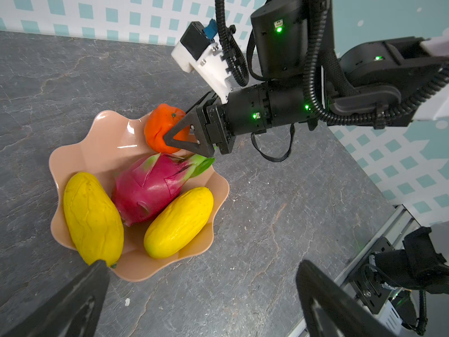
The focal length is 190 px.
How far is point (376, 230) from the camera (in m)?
0.503
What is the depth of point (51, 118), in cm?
34.2
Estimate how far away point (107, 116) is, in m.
0.305
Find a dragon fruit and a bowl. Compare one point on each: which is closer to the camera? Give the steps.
Dragon fruit: at (150, 184), depth ≈ 25.0 cm
Bowl: at (114, 145), depth ≈ 32.2 cm
Depths: 25.0 < 32.2
Closer: dragon fruit
